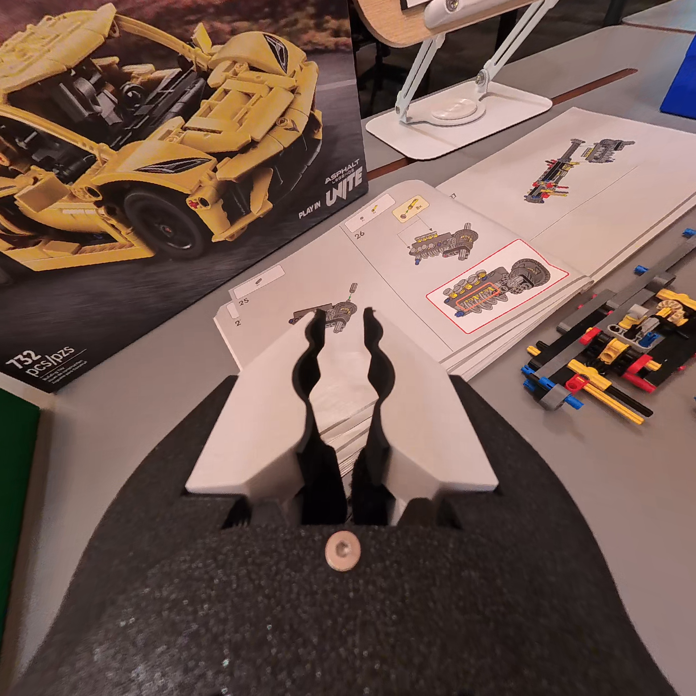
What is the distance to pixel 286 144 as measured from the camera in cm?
26.2

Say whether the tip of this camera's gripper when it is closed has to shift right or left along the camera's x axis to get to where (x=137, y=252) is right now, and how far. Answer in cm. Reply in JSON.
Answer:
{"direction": "left", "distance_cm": 17.0}

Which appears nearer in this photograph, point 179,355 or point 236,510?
point 236,510

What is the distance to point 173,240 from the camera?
24.8cm

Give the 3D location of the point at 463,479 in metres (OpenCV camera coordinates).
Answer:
(0.026, 0.029, 0.065)

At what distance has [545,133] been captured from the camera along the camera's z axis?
0.360 metres

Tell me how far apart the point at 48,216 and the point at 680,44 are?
834 mm

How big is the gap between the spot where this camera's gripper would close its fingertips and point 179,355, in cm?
18.6

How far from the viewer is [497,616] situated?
0.140ft

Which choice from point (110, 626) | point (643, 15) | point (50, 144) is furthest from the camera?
point (643, 15)

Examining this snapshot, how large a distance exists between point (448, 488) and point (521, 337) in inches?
7.41

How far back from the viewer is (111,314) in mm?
249

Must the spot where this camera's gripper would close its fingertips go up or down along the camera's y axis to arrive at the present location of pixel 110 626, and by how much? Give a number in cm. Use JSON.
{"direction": "down", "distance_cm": 5.4}

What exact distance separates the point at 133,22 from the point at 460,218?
0.266m

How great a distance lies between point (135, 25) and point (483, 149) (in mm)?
361

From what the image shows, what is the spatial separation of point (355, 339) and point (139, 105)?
21.2cm

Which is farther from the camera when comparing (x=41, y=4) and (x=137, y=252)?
(x=137, y=252)

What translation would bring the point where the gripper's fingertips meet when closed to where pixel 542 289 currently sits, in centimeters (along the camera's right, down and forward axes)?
(14.9, -3.0, 7.1)

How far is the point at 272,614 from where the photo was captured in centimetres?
4.3

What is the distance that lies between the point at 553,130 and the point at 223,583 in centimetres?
51.6

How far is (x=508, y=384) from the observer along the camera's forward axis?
0.201m

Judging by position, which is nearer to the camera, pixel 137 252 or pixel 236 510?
pixel 236 510

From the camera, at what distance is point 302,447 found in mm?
72

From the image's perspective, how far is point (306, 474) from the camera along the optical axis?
0.074 metres

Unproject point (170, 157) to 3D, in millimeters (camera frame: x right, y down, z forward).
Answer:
(-131, -140, 215)

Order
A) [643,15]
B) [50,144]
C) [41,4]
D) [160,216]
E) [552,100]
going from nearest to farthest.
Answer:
[41,4] < [50,144] < [160,216] < [552,100] < [643,15]

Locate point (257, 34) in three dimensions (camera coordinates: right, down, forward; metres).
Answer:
(-0.065, -0.223, 0.208)
